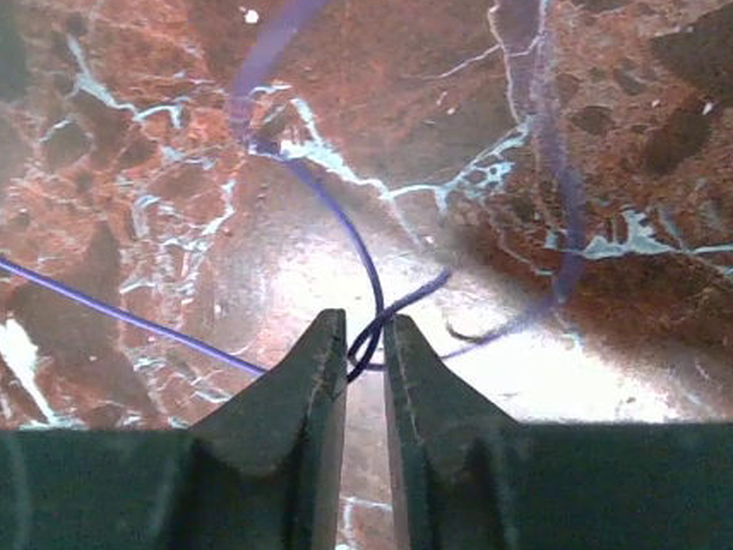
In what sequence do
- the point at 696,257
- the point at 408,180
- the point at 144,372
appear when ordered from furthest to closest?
the point at 144,372 > the point at 408,180 > the point at 696,257

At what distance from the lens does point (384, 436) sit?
0.200 m

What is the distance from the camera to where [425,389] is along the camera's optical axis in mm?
97

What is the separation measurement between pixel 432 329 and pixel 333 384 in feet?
0.244

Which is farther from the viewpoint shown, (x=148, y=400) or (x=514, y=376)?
(x=148, y=400)

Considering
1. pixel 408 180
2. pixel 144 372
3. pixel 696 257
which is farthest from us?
pixel 144 372

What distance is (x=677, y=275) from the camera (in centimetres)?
15.3

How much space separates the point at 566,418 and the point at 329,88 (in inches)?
4.19

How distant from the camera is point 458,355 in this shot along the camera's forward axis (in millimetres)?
182

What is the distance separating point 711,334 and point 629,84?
0.060 meters

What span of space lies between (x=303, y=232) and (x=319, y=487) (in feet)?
0.366

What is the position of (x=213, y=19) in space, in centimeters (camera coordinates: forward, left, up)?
(18.9, 4.4, 7.3)

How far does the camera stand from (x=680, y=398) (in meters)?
0.160

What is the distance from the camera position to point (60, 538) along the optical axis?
0.031 metres

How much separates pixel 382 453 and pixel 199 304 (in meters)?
0.075

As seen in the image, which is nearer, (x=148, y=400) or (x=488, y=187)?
(x=488, y=187)

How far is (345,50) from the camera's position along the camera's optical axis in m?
0.174

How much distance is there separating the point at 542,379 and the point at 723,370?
42 millimetres

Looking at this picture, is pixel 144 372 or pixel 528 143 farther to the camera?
pixel 144 372

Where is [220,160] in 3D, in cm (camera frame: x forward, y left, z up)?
(20.0, 4.4, 3.4)

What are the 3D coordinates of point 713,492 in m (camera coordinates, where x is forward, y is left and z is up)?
(0.032, -0.016, -0.010)

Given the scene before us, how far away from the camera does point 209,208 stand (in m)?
0.206

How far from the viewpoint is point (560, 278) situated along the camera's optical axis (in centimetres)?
16.5
